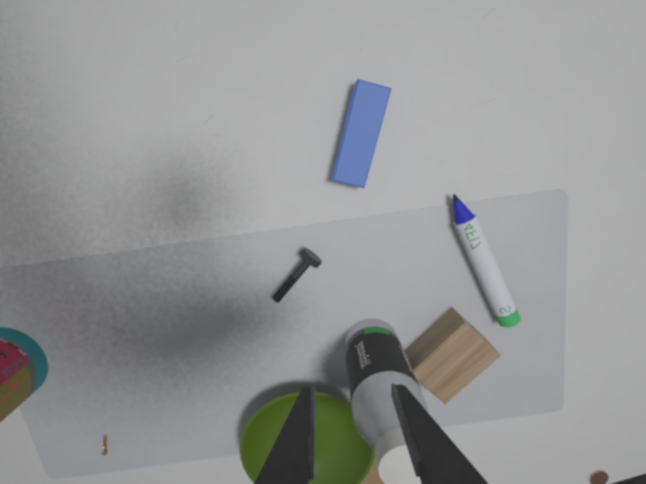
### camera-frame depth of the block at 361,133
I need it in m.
0.276 meters

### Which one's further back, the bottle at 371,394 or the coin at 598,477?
the coin

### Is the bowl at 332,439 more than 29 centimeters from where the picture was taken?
yes

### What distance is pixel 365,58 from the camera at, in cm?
28.2 centimeters

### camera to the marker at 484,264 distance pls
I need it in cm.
30.4 centimeters

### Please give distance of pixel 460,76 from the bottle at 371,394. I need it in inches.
9.3 inches

